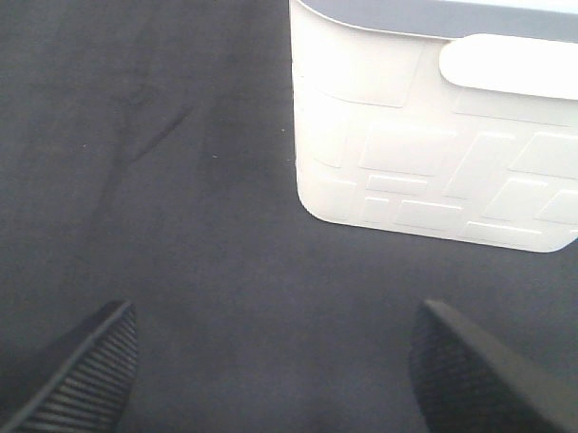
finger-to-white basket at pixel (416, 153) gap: 7.4 inches
